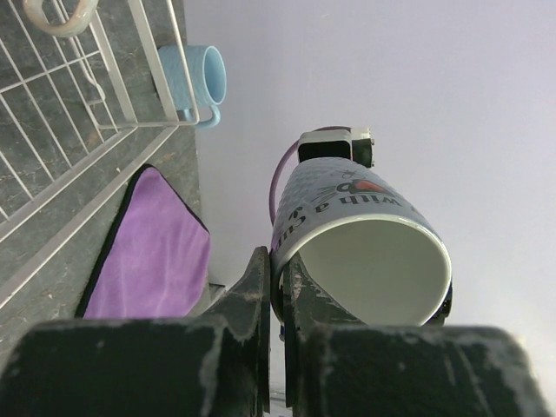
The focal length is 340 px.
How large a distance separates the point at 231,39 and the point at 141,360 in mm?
727

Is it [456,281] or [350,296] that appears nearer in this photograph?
[350,296]

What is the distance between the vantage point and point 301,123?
2.233 feet

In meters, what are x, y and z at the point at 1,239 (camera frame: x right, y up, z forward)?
(-0.252, -0.028, 0.299)

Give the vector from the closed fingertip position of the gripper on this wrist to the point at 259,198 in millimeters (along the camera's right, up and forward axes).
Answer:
(-50, 40, 594)

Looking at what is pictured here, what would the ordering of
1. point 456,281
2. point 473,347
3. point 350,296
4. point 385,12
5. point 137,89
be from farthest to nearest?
1. point 456,281
2. point 385,12
3. point 137,89
4. point 350,296
5. point 473,347

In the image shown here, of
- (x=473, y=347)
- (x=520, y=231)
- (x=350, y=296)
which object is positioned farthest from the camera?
(x=520, y=231)

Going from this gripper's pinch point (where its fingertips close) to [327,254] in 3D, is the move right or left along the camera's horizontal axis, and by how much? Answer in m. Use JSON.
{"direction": "right", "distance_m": 0.025}

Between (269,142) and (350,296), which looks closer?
(350,296)

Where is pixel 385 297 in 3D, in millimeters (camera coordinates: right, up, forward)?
(47, -41, 156)

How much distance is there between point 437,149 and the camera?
0.640m

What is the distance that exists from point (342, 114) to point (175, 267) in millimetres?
423

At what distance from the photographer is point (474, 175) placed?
25.12 inches

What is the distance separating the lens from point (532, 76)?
574mm

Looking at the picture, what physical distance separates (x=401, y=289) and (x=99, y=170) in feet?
1.322

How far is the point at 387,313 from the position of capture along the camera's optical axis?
0.152 meters

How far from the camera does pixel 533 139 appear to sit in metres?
0.600

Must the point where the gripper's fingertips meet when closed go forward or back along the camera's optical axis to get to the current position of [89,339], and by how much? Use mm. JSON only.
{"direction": "back", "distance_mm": 116}

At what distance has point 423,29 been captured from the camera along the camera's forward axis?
59.2cm

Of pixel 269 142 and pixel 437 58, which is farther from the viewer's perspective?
pixel 269 142

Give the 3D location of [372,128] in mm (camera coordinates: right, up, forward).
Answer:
(172, 154, 655)

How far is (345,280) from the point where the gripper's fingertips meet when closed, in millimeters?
41

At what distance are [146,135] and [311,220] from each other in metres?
0.464

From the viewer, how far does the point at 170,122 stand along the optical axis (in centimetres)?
39.6

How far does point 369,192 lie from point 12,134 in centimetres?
34.9

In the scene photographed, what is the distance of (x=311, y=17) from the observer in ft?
2.053

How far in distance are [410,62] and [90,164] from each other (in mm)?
549
